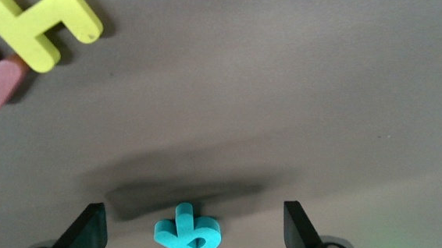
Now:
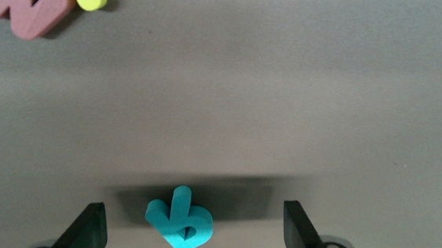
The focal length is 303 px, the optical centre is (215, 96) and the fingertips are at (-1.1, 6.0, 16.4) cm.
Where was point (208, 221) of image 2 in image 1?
[214, 228]
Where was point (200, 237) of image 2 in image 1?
[210, 244]
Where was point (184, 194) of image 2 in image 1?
[186, 211]
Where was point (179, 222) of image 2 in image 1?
[187, 236]
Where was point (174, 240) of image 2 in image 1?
out of view
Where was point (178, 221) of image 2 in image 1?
[186, 236]
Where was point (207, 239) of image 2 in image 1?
[217, 245]
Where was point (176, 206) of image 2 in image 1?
[181, 223]
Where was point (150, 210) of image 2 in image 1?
[157, 232]
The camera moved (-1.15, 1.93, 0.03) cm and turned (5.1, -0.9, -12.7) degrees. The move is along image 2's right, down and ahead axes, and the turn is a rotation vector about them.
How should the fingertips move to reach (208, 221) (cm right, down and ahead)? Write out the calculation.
Same point in image 1: (214, 228)
Lens distortion: small
With the camera's turn undone = (214, 228) rotated by (-5.1, 0.9, 12.7) degrees = (185, 258)
Shift in y = 258 − 221 = 37 px
Pixels from centre = 258 − 96 = 162 px
Depth = (focal length × move down − pixels from centre × move ahead) ÷ shift = (303 × 1.93 − 162 × 0.03) ÷ 37 = (584.79 − 4.86) ÷ 37 = 579.93 ÷ 37 = 15.7 cm
Right of the camera = (x − centre x) × depth ÷ focal length = (208 − 215) × 15.7 ÷ 303 = -0.4 cm
Down from the camera = (y − centre y) × depth ÷ focal length = (221 − 96) × 15.7 ÷ 303 = 6.5 cm
From the fingertips = (right, down, depth) − fingertips = (-0.4, 6.5, 15.7) − (-1.1, 6.0, 16.4) = (0.7, 0.5, -0.7) cm
If I closed now, would that point be between the fingertips? yes
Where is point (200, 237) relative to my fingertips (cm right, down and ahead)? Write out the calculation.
Same point in image 1: (210, 244)
Lens distortion: small
With the camera's turn undone = (210, 244) rotated by (-5.1, 0.9, 12.7) degrees = (178, 274)
Shift in y = 274 − 237 = 37 px
Pixels from centre = 274 − 96 = 178 px
Depth = (focal length × move down − pixels from centre × move ahead) ÷ shift = (303 × 1.93 − 178 × 0.03) ÷ 37 = (584.79 − 5.34) ÷ 37 = 579.45 ÷ 37 = 15.7 cm
Right of the camera = (x − centre x) × depth ÷ focal length = (200 − 215) × 15.7 ÷ 303 = -0.8 cm
Down from the camera = (y − centre y) × depth ÷ focal length = (237 − 96) × 15.7 ÷ 303 = 7.3 cm
From the fingertips = (right, down, depth) − fingertips = (-0.8, 7.3, 15.7) − (-1.1, 6.0, 16.4) = (0.3, 1.3, -0.7) cm
If I closed now, would that point be between the fingertips? maybe
